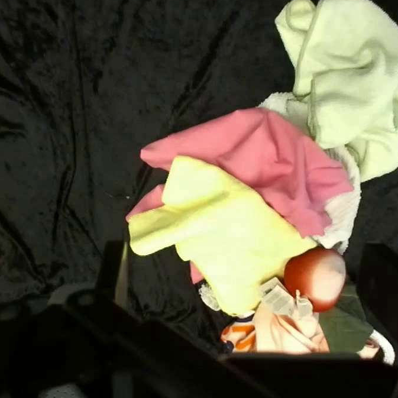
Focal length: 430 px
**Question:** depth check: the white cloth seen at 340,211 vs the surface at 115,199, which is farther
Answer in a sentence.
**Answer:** Between the surface at 115,199 and the white cloth seen at 340,211, the one that lies farther from the camera is the surface at 115,199.

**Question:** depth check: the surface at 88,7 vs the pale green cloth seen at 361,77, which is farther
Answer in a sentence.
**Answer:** Between the pale green cloth seen at 361,77 and the surface at 88,7, the one that lies farther from the camera is the surface at 88,7.

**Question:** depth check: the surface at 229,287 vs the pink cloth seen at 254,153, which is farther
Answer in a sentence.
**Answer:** Between the pink cloth seen at 254,153 and the surface at 229,287, the one that lies farther from the camera is the surface at 229,287.

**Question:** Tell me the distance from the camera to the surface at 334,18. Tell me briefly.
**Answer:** The depth at the surface at 334,18 is 47.4 cm.

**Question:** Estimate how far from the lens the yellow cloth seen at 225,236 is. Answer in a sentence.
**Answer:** By my estimate, the yellow cloth seen at 225,236 is 50.2 cm from the camera.

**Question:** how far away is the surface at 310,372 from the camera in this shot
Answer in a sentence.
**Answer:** The range from the camera to the surface at 310,372 is 9.3 cm.

